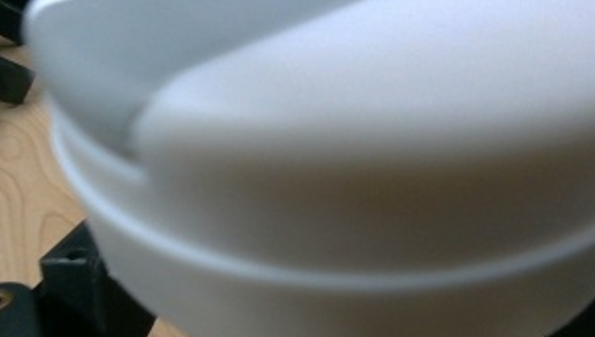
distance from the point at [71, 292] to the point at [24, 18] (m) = 0.328
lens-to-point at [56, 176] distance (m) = 0.206
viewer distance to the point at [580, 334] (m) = 0.074
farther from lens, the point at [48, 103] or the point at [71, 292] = point at [48, 103]
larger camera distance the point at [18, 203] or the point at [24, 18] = point at [24, 18]
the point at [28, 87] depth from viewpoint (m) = 0.251
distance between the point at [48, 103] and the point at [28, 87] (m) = 0.013
